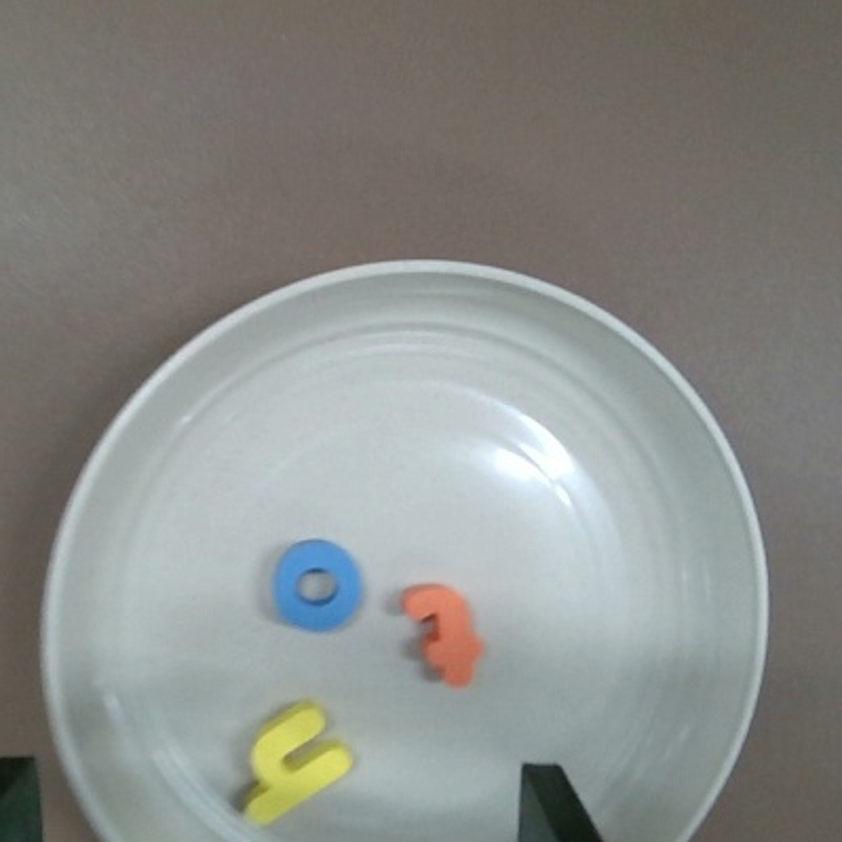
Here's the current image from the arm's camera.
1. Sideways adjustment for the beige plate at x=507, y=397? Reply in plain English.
0.059 m right, approximately.
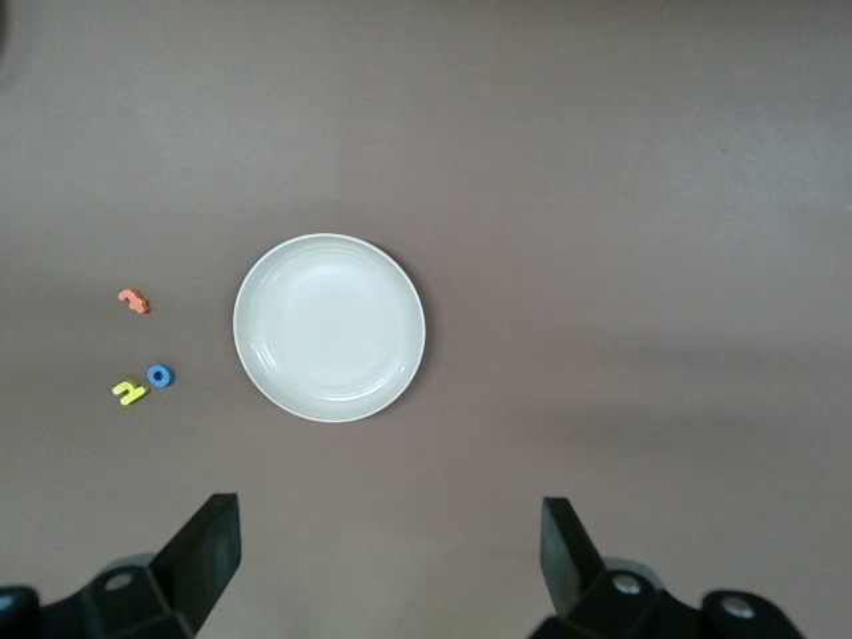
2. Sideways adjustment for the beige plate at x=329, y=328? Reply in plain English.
0.092 m left, approximately.
